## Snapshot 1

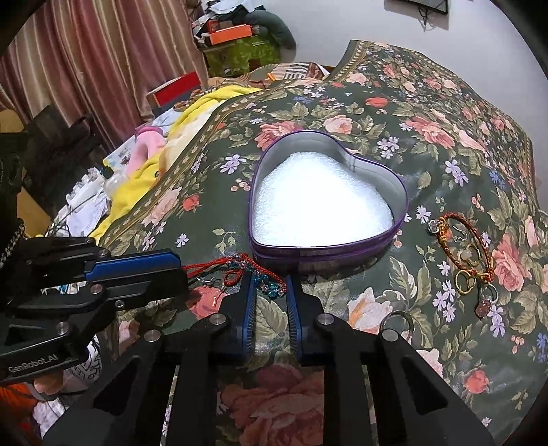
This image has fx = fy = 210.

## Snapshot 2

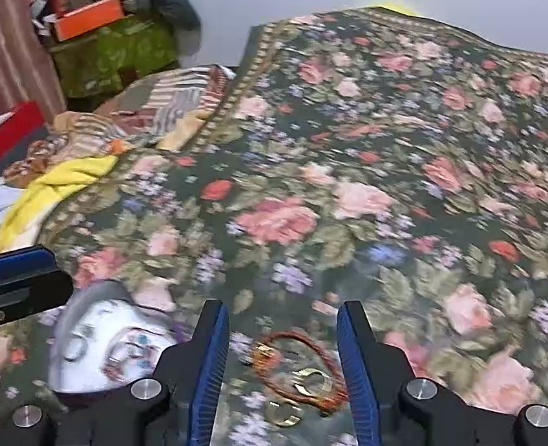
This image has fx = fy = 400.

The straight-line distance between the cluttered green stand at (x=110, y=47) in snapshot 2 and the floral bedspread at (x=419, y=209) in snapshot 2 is 151.5 centimeters.
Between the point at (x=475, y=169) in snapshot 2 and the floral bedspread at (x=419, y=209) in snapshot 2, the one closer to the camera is the floral bedspread at (x=419, y=209) in snapshot 2.
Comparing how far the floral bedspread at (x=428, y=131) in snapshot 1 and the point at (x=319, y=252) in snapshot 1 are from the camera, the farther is the floral bedspread at (x=428, y=131) in snapshot 1.
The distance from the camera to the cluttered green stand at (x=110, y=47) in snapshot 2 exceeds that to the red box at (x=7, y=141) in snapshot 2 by 38.0 centimeters.
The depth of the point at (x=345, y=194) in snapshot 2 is 35.2 centimeters.
